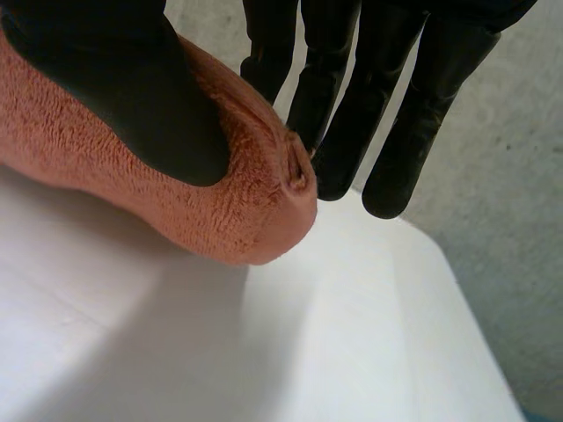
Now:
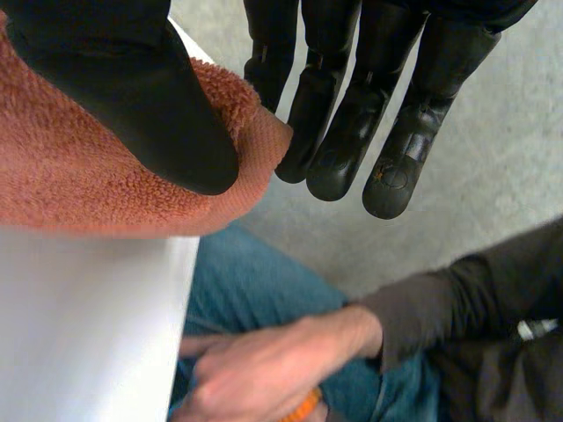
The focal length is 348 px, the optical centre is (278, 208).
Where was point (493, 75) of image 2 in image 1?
out of view
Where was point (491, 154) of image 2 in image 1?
out of view
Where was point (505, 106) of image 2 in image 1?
out of view
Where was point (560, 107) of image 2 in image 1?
out of view
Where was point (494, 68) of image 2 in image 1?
out of view
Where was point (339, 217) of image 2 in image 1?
[499, 344]
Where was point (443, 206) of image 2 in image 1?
out of view
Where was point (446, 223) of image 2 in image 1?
out of view
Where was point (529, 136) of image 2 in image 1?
out of view
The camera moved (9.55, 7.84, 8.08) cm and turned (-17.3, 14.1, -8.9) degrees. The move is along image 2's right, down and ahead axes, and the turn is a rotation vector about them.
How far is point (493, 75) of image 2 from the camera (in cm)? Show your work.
In image 1: out of view, so can't triangulate
Depth by eye ≈ 59.5 cm
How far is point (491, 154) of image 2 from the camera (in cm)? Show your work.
In image 1: out of view, so can't triangulate
Depth by eye ≈ 67.8 cm
